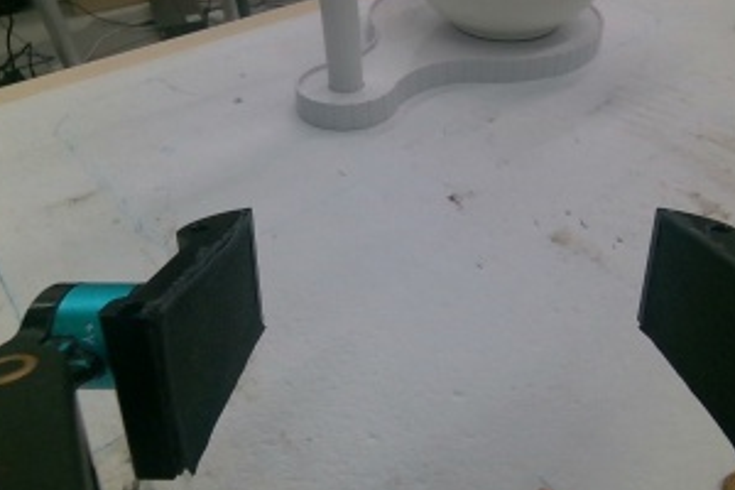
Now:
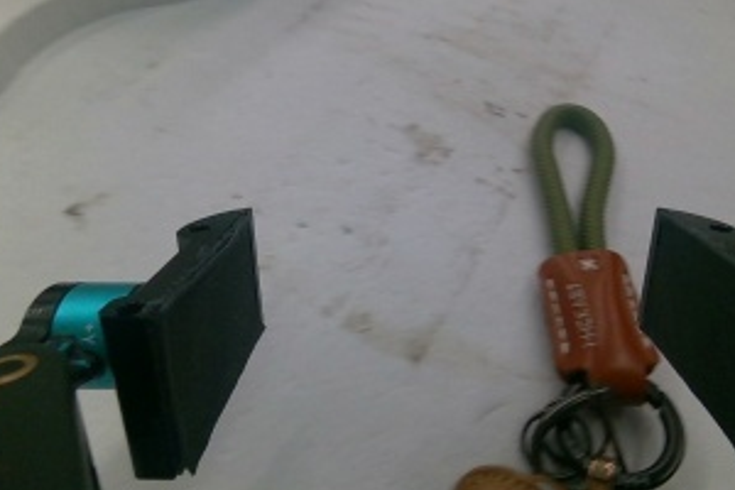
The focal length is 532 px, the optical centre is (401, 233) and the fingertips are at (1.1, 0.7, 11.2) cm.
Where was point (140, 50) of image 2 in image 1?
[480, 109]
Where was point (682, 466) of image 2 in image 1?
out of view
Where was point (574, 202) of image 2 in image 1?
out of view
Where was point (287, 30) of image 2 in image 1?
[587, 114]
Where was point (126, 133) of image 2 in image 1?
[480, 158]
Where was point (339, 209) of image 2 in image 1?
[644, 235]
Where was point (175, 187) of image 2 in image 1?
[522, 198]
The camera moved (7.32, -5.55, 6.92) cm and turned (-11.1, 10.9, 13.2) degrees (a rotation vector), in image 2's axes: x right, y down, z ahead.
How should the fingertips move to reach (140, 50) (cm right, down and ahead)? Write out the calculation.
Same point in image 1: (480, 109)
Lens distortion: small
Without the rotation = (480, 109) rotated by (11.1, -10.9, -13.2) degrees = (336, -9)
Shift in x = 336 - 140 = 196 px
Pixels from centre = 336 - 401 = -65 px
Depth = (focal length × move right - pixels from centre × move ahead) / shift = (532 × 7.32 - (-65) × 6.92) / 196 = (3894.24 - (-449.8)) / 196 = 4344.04 / 196 = 22.2 cm
Right of the camera = (x - centre x) × depth / focal length = (140 - 401) × 22.2 / 532 = -10.9 cm
Down from the camera = (y - centre y) × depth / focal length = (50 - 233) × 22.2 / 532 = -7.6 cm
From the fingertips = (right, down, depth) - fingertips = (-10.9, -7.6, 22.2) - (1.1, 0.7, 11.2) = (-12.0, -8.3, 11.0) cm
Would the fingertips close on that exact spot? no
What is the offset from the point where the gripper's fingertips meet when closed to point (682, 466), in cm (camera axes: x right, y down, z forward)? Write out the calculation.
Same point in image 1: out of view, so can't triangulate
Estimated depth ≈ 12.3 cm
Right of the camera = (x - centre x) × depth / focal length = (682 - 401) × 12.3 / 532 = 6.5 cm
Down from the camera = (y - centre y) × depth / focal length = (466 - 233) × 12.3 / 532 = 5.4 cm
From the fingertips = (right, down, depth) - fingertips = (6.5, 5.4, 12.3) - (1.1, 0.7, 11.2) = (5.4, 4.7, 1.1) cm
Would the fingertips close on that exact spot? no
